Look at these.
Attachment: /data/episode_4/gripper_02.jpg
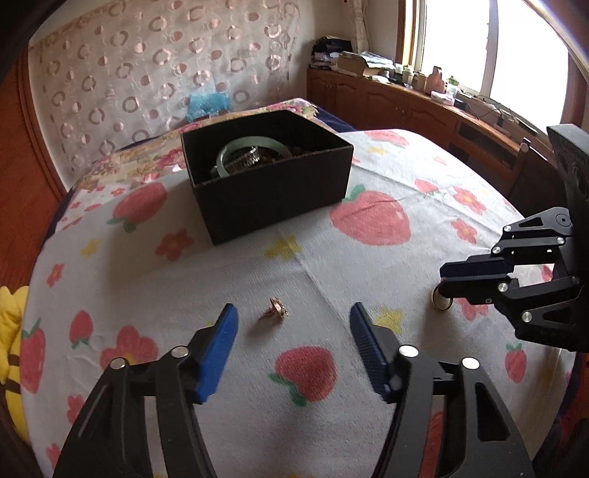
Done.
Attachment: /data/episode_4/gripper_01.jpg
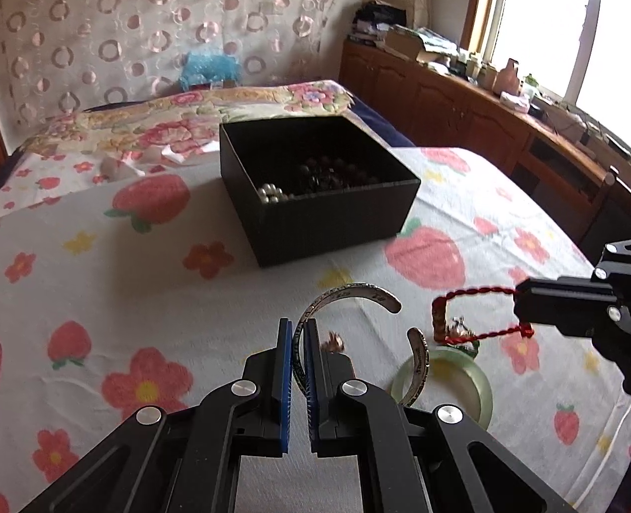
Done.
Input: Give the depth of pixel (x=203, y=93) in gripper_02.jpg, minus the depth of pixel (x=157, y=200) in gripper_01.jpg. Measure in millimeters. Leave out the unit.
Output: 1211
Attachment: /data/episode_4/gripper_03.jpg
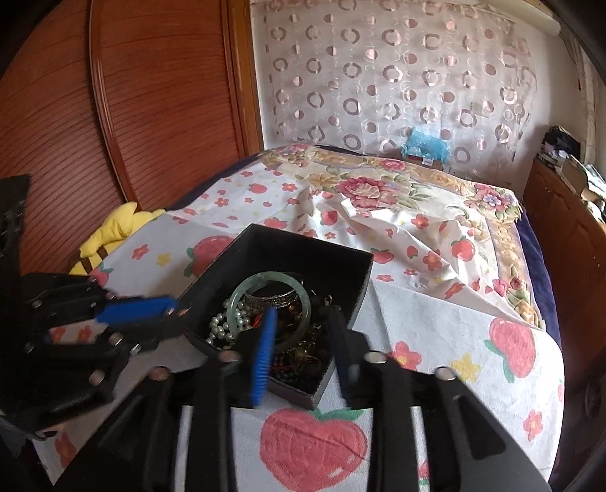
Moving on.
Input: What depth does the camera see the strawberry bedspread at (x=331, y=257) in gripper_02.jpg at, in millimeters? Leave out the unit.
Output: 164
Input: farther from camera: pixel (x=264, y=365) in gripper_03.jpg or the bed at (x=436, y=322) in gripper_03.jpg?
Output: bed at (x=436, y=322) in gripper_03.jpg
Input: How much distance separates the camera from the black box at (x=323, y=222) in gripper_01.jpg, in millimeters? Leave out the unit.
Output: 202
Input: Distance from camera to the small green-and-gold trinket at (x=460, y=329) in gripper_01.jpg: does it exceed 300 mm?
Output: no
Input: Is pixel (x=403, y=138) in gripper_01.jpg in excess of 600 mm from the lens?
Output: yes
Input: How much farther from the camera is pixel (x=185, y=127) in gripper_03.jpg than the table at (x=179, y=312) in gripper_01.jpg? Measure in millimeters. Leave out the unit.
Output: 637
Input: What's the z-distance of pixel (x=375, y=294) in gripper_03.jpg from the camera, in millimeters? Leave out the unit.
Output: 227
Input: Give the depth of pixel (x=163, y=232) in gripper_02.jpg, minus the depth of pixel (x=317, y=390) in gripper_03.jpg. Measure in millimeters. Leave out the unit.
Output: 61
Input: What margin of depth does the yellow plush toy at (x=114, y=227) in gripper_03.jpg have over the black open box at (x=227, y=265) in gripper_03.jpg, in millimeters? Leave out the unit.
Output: 243
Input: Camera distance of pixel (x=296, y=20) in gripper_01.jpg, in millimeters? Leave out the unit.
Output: 1571
